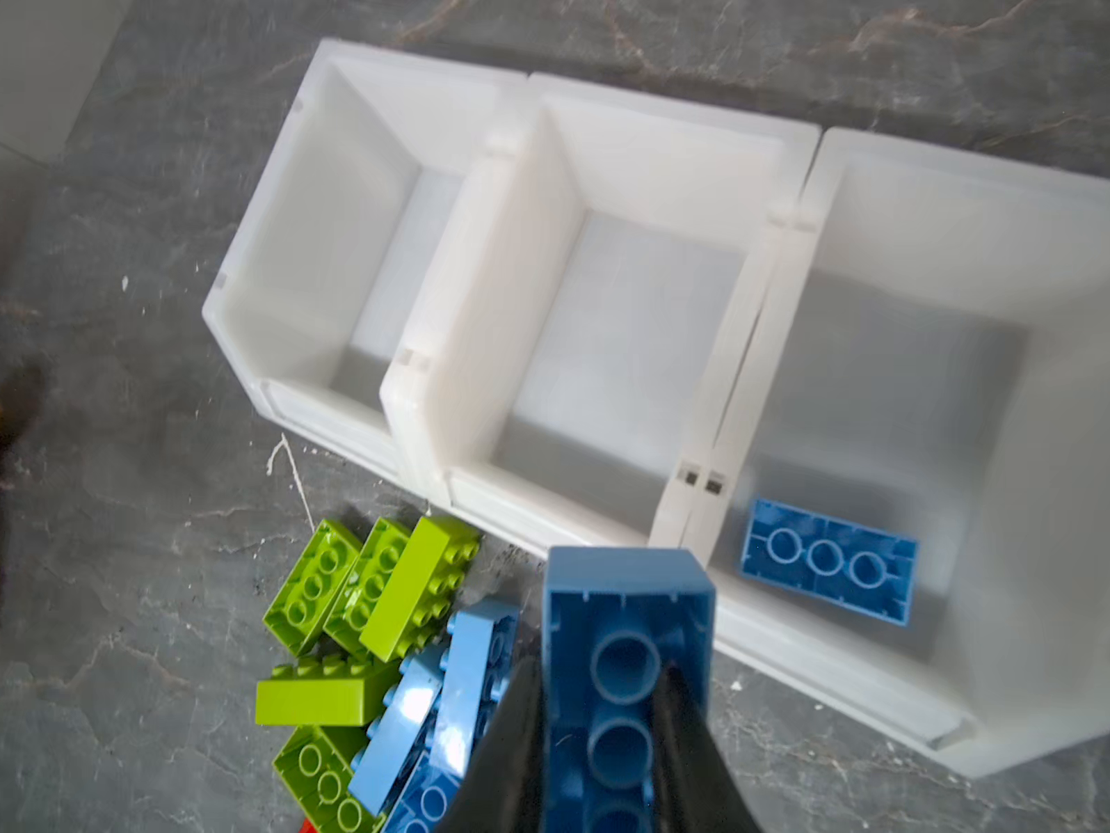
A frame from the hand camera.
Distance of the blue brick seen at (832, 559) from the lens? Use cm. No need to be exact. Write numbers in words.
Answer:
Nineteen centimetres.
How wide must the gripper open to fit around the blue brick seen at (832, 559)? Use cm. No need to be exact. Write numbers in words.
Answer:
Three centimetres.
